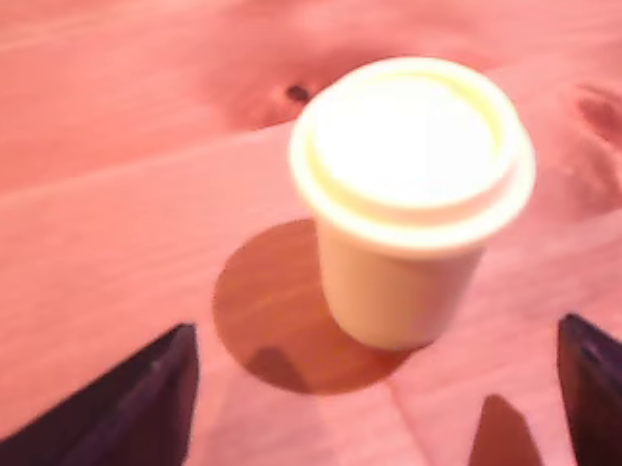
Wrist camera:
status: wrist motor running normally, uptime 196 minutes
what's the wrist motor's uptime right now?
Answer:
the wrist motor has been up for 196 minutes.
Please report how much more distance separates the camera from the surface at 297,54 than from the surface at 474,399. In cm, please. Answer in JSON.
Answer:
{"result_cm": 5.2}
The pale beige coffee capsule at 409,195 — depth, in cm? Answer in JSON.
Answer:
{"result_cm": 11.5}
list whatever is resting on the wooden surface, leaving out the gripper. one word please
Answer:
capsule
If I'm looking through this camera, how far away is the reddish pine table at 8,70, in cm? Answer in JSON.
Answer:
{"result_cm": 19.3}
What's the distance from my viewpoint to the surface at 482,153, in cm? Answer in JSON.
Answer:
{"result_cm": 12.1}
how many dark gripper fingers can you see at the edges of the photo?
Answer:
there are two gripper fingers in view.
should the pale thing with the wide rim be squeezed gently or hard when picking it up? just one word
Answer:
gently
